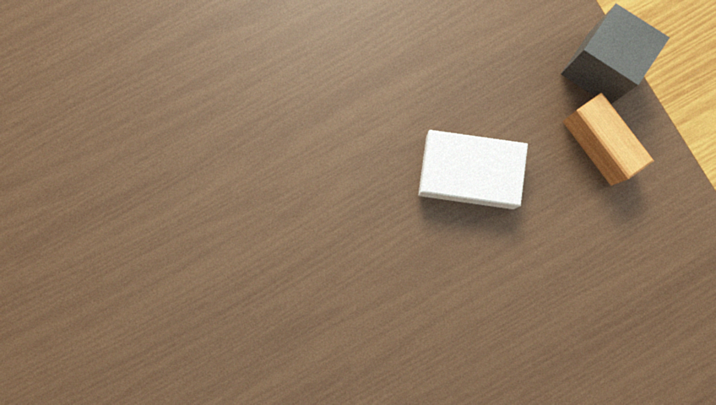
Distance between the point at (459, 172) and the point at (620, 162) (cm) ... 11.2
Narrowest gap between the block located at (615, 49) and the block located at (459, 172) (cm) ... 6.8
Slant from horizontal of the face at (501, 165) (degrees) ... 0
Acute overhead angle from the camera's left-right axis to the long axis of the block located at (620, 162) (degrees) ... 55
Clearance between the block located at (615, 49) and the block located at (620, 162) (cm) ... 1.0
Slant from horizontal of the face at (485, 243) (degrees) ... 0
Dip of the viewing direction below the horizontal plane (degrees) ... 83
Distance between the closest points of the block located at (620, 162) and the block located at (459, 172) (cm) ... 4.0
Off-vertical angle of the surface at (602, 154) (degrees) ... 0
